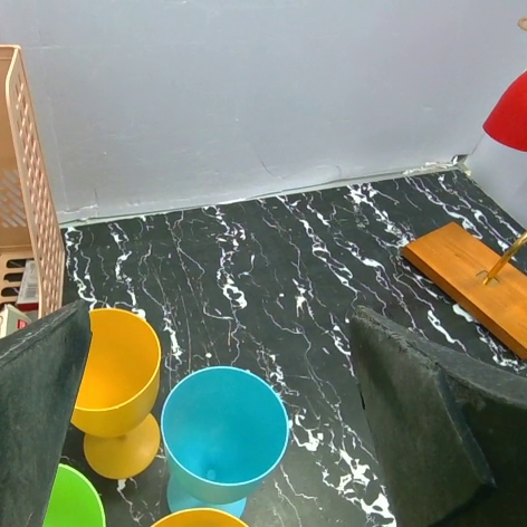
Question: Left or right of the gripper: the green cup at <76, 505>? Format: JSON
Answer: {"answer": "left"}

